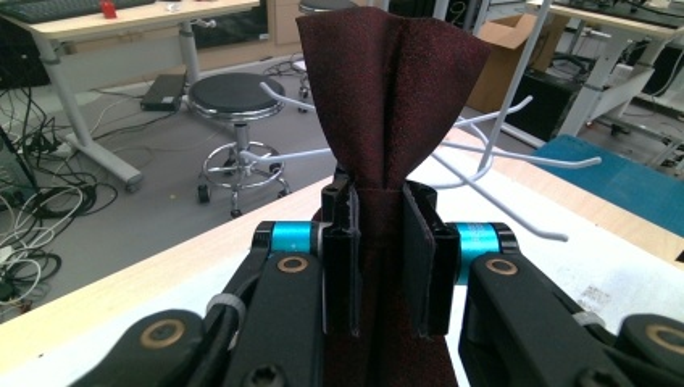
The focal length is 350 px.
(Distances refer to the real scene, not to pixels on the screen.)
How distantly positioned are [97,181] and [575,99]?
2.400 metres

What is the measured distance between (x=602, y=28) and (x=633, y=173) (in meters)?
0.690

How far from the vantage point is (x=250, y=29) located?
108.21 inches

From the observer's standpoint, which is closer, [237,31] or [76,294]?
[76,294]

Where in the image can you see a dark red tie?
(387, 113)

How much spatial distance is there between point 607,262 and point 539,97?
1.920m

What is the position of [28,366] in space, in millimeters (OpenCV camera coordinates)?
(-252, 141, 280)

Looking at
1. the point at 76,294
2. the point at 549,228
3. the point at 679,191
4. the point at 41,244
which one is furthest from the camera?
the point at 679,191

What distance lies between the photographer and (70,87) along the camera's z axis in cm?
139.6

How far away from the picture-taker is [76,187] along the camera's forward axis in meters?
1.436

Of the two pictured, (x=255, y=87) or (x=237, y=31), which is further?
(x=237, y=31)

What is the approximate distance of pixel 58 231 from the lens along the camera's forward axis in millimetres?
1262

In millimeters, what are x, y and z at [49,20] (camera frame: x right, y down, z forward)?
(-855, -506, 1019)

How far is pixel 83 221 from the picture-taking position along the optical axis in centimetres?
131.2

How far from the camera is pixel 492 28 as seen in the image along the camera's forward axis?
2121 millimetres

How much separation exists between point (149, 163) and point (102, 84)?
0.385m

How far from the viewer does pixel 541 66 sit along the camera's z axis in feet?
7.798

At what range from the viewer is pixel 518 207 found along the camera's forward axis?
0.506 metres
